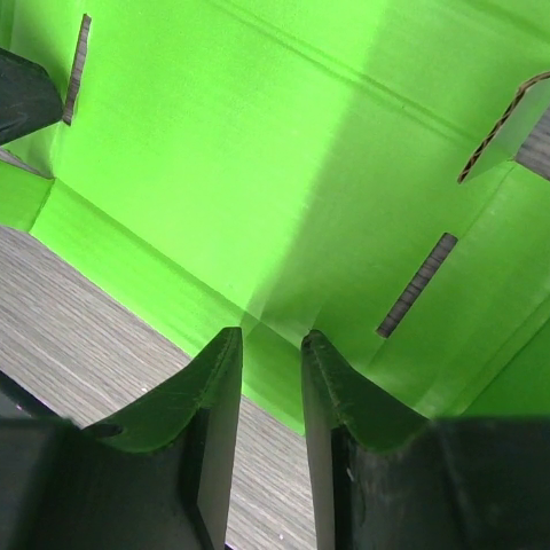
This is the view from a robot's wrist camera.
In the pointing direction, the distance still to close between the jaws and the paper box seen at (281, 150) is 2.9 centimetres.
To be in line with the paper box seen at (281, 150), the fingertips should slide 0.4 centimetres right.
